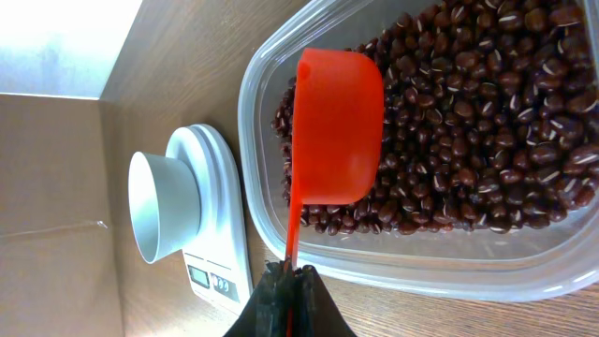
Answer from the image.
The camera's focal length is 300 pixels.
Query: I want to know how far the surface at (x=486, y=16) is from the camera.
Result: 10.4 centimeters.
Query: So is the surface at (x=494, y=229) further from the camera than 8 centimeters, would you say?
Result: Yes.
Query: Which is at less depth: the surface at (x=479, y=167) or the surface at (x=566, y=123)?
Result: The surface at (x=566, y=123).
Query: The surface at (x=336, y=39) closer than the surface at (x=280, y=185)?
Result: Yes.
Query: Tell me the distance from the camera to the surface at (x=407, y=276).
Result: 10.4 centimeters.
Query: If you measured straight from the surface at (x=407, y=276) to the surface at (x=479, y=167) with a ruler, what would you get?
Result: 5.1 centimeters.
